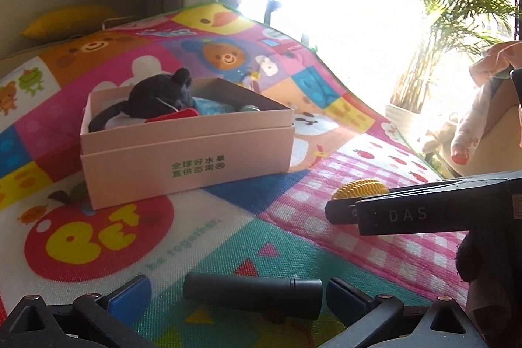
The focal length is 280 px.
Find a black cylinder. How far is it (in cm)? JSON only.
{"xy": [294, 297], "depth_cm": 13.0}
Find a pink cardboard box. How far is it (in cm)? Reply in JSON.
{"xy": [141, 161], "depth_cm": 21.1}
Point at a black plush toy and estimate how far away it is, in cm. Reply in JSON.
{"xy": [161, 94], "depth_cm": 26.3}
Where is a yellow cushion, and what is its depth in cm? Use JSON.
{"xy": [59, 24], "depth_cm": 65.5}
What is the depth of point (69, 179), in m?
0.258
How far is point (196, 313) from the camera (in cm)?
14.5
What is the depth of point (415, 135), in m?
1.374
